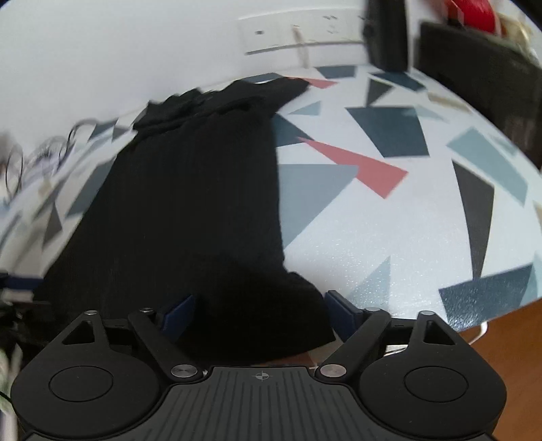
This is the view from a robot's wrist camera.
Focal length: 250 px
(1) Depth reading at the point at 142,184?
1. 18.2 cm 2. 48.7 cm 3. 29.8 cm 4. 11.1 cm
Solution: 3
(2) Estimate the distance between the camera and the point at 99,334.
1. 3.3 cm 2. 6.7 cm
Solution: 2
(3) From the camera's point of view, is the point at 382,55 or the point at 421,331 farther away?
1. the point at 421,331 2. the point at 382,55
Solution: 2
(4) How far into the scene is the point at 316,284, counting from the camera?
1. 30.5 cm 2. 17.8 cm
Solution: 2
